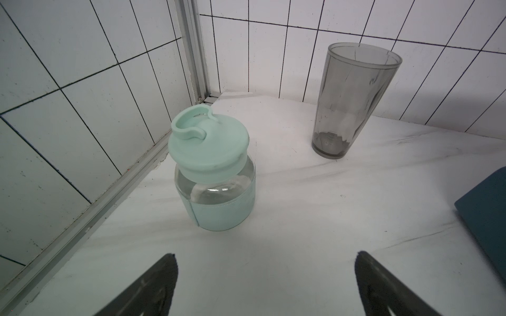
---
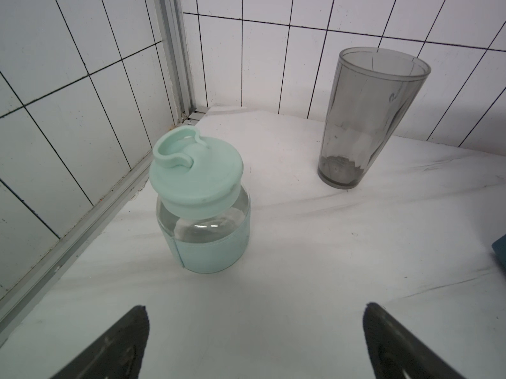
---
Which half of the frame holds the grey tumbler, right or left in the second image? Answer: right
